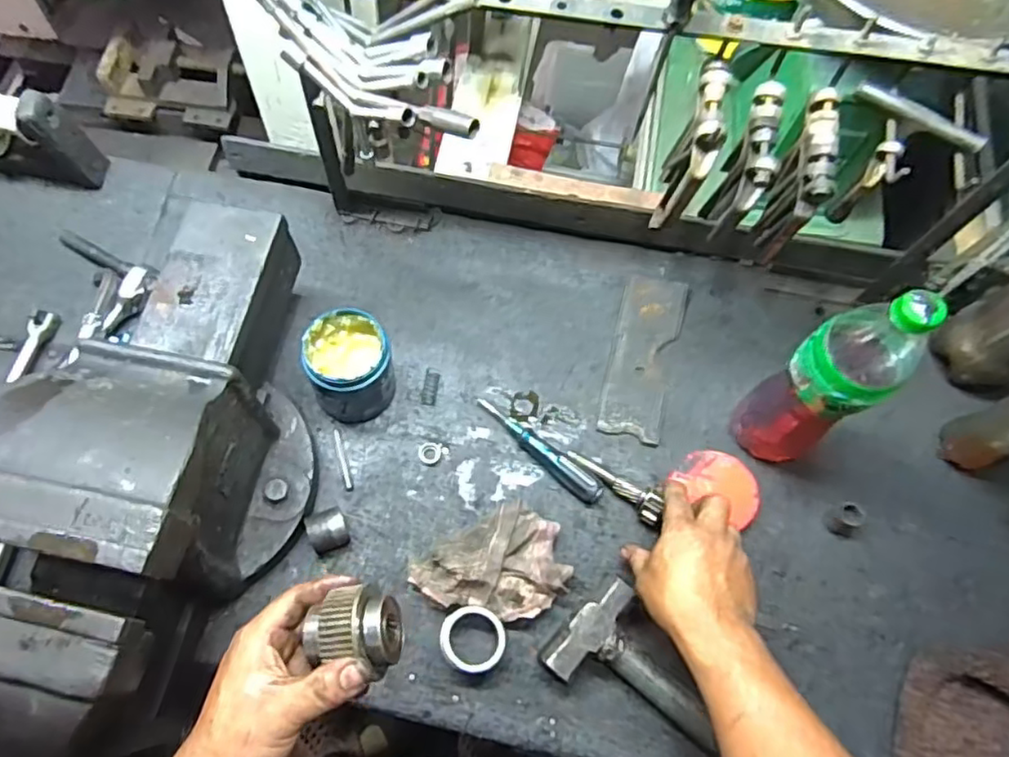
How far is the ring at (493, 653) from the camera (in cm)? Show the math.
Edges: (473, 604), (473, 676)
Real size parallel to the image plane ≈ 7.2 cm
Size in the image = 676 - 604 = 72 px
Focal length ≈ 650 px
Depth = focal length × real size / size in the image = 650 × 7.2 / 72 = 65.0 cm
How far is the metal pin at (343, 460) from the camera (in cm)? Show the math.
Edges: (334, 429), (351, 491)
Real size parallel to the image plane ≈ 7.1 cm
Size in the image = √((351 - 334)² + (491 - 429)²) = 64 px
Depth = focal length × real size / size in the image = 650 × 7.1 / 64 = 72.1 cm
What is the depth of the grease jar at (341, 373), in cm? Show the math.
Edges: (347, 307), (347, 424)
Real size parallel to the image plane ≈ 12.8 cm
Size in the image = 424 - 307 = 117 px
Depth = focal length × real size / size in the image = 650 × 12.8 / 117 = 71.1 cm
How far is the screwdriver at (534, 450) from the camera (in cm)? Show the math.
Edges: (476, 400), (599, 499)
Real size parallel to the image plane ≈ 17.4 cm
Size in the image = √((599 - 476)² + (499 - 400)²) = 158 px
Depth = focal length × real size / size in the image = 650 × 17.4 / 158 = 71.6 cm
